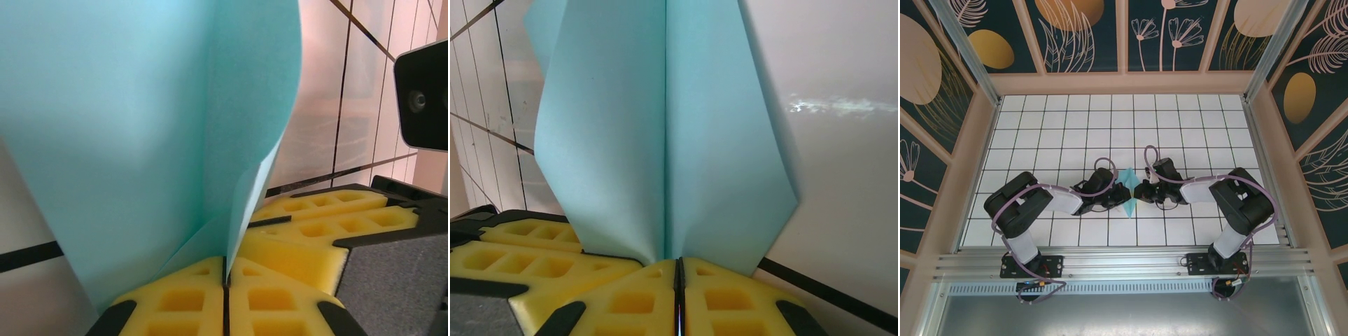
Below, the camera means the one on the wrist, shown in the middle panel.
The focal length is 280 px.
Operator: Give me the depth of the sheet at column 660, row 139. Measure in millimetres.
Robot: It's about 90 mm away.
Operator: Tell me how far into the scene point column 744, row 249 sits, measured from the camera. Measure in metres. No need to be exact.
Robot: That's 0.08 m.
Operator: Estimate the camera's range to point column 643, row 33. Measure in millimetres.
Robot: 81 mm or so.
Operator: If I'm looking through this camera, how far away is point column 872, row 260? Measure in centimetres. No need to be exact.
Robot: Roughly 5 cm from the viewpoint.
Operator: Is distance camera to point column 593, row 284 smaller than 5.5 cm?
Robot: no
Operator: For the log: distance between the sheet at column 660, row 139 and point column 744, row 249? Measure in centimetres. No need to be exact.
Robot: The distance is about 4 cm.
